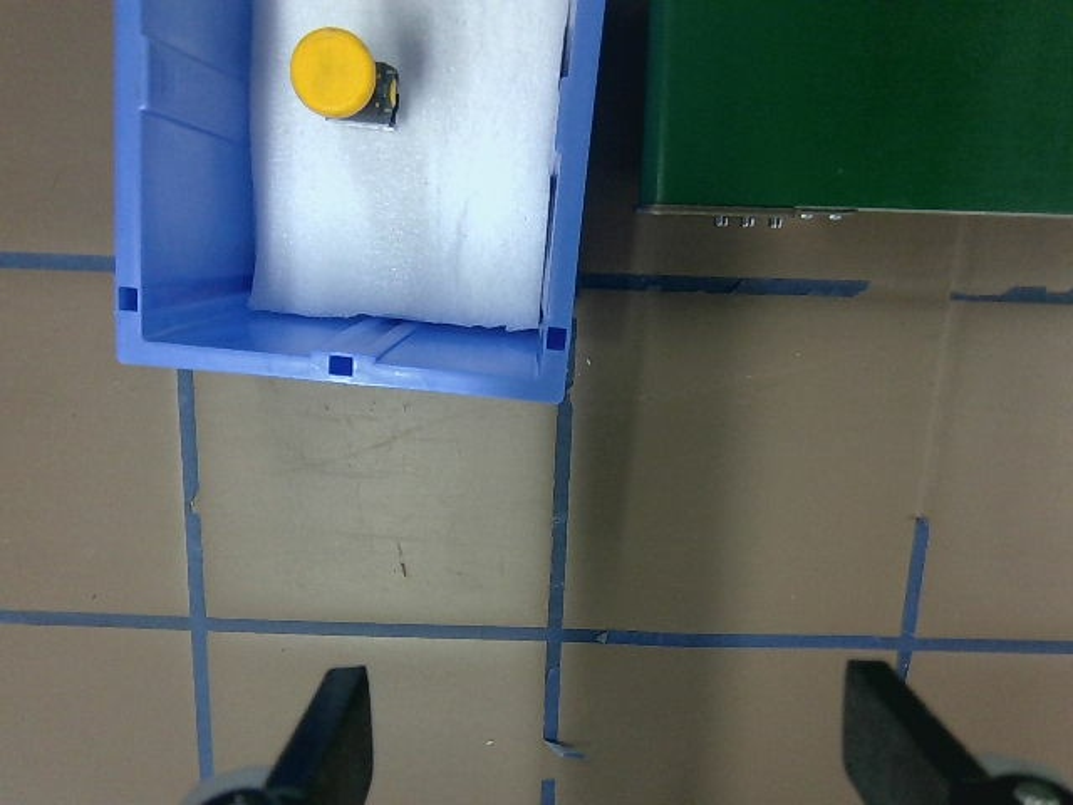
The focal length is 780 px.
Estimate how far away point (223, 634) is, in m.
0.518
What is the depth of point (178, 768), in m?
0.540
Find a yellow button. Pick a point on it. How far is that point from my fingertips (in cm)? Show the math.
Where the fingertips would meet: at (601, 683), depth ≈ 16.0 cm
Yellow button: at (336, 74), depth ≈ 35.6 cm
Forward = object depth − fingertip depth = 35.6 − 16.0 = 19.6 cm
Right of the fingertips ≈ -10.7 cm
Down from the fingertips ≈ -20.8 cm
Straight-line distance = √(forward² + right² + down²) = √(19.6² + (-10.7)² + (-20.8)²) = 30.5 cm
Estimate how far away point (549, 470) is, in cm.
49.4
